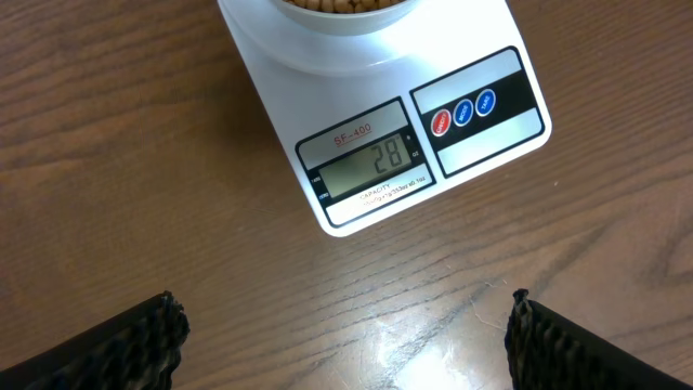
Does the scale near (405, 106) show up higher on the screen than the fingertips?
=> yes
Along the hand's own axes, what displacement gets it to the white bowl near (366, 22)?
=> right: 8 mm, up: 73 mm, forward: 97 mm
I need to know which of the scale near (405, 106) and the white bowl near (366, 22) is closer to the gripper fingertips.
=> the white bowl
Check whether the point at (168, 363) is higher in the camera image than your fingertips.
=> no
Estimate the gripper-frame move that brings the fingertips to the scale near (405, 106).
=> right: 33 mm, up: 29 mm, forward: 135 mm
